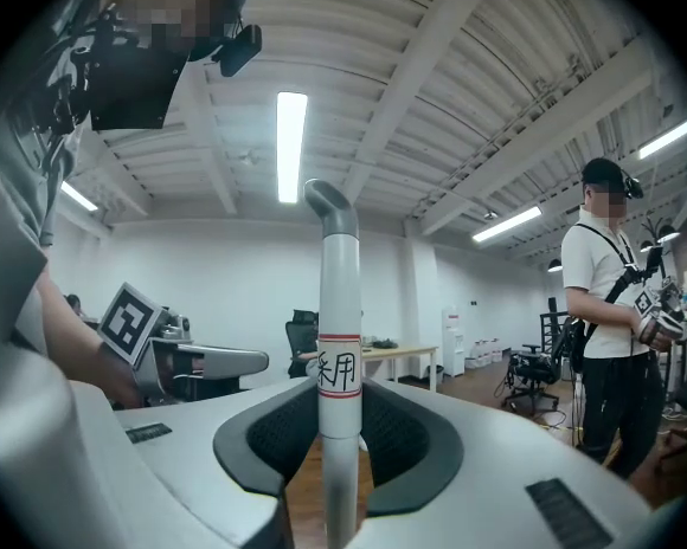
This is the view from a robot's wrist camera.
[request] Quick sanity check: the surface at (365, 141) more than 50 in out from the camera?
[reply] yes
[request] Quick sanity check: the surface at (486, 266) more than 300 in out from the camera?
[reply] no
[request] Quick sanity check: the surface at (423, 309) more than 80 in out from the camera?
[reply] yes
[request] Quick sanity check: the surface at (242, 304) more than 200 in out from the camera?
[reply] no
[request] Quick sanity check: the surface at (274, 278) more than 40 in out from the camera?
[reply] yes
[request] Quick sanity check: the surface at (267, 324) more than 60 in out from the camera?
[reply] yes
